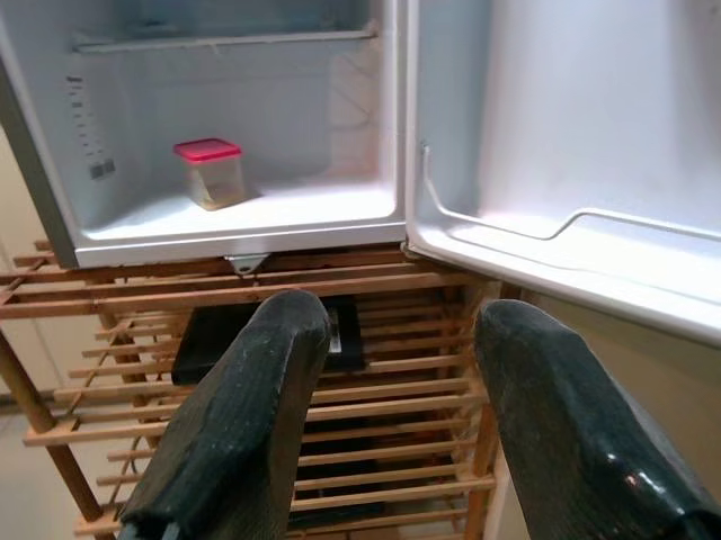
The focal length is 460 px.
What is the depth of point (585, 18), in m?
0.30
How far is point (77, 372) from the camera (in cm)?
66.4
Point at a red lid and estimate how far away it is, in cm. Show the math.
Location: (207, 150)
Endpoints: (179, 154), (237, 146)
Size in pixels = √((237 - 179)² + (154 - 146)²) = 59 px
True size ≈ 6.8 cm
Distance from the camera = focal length · true size / size in pixels = 460 · 6.8 / 59 = 53.0 cm
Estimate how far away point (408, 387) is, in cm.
61.4
